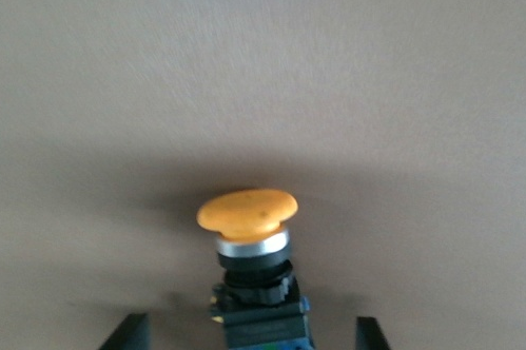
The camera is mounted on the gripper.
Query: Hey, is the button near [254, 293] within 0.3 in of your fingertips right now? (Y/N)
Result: N
